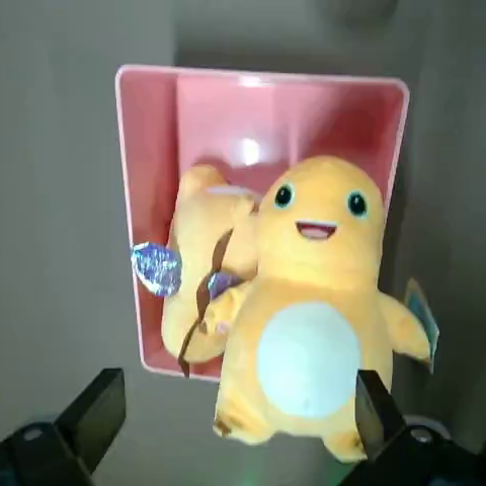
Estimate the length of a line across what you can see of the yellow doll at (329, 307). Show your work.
Physical size ≈ 21.8 cm
Endpoints: (261, 442), (382, 206)
Size in the image = sqrt((382 - 261)^2 + (442 - 206)^2) = 265 px
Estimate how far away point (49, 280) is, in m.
0.552
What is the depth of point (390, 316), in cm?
32.5
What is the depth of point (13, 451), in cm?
9.1
